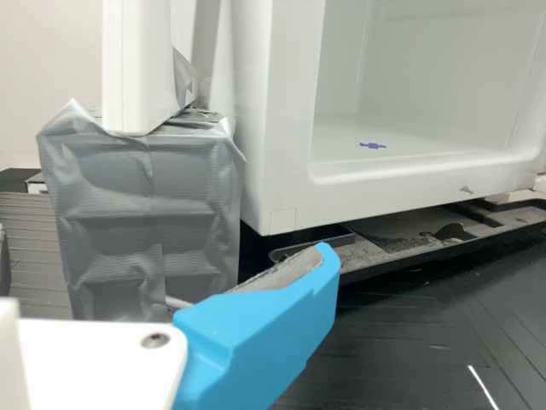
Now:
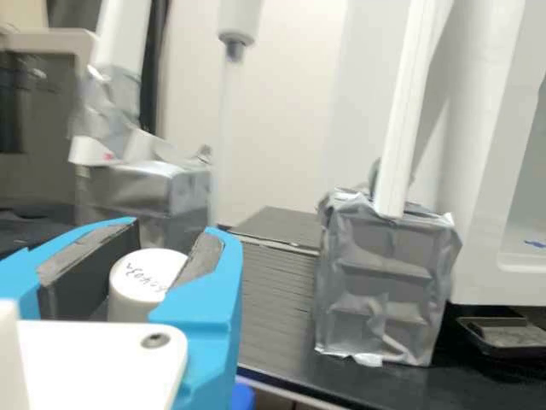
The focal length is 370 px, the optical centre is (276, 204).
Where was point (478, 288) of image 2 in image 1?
[290, 211]
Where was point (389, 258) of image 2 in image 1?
[147, 196]
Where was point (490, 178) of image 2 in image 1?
[282, 61]
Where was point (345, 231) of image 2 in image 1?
[67, 166]
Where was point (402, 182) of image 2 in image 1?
[136, 75]
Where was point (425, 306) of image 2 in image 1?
[214, 250]
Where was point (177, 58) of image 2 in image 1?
out of view
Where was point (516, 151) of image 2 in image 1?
[310, 19]
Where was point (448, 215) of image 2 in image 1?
[224, 122]
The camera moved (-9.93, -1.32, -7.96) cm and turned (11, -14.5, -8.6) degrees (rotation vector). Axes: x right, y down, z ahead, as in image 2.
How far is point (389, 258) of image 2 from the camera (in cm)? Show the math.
Match in image 1: (147, 196)
Lens distortion: small
Without the rotation = (147, 196) rotated by (-11, 14.5, 8.6) degrees = (242, 255)
Disparity in x = 242 - 389 = -147 px
Pixels from centre = 242 - 276 = -34 px
Depth = (focal length * move right - pixels from centre * move ahead) / disparity = (370 * (-9.93) - (-34) * (-7.96)) / (-147) = (-3674.1 - 270.64) / (-147) = -3944.74 / (-147) = 26.8 cm
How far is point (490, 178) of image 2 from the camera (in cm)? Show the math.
Match in image 1: (282, 61)
Lens distortion: small
Without the rotation = (282, 61) rotated by (-11, 14.5, 8.6) degrees = (391, 143)
Disparity in x = 391 - 490 = -99 px
Pixels from centre = 391 - 276 = 115 px
Depth = (focal length * move right - pixels from centre * move ahead) / disparity = (370 * (-9.93) - 115 * (-7.96)) / (-99) = (-3674.1 - (-915.4)) / (-99) = -2758.7 / (-99) = 27.9 cm
